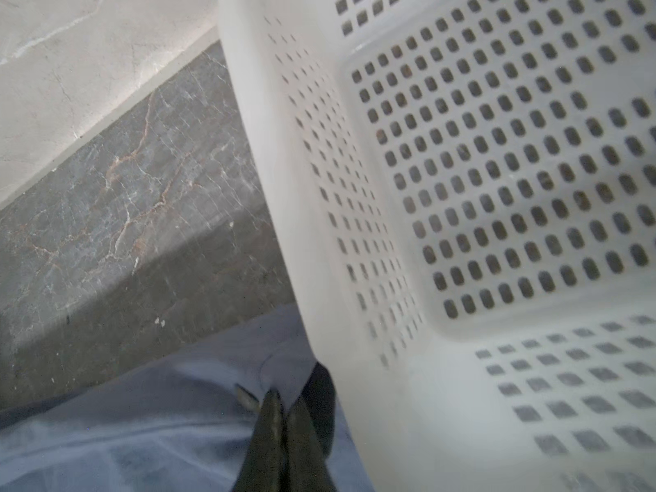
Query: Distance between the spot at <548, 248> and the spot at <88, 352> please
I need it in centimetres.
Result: 38 cm.
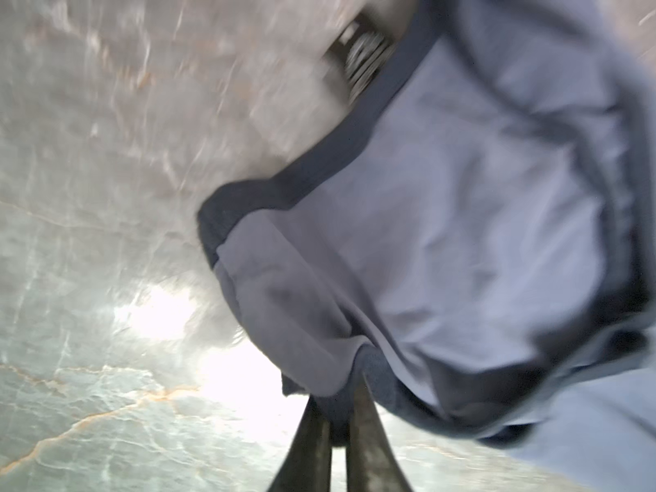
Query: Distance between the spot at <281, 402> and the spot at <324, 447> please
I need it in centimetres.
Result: 8 cm.
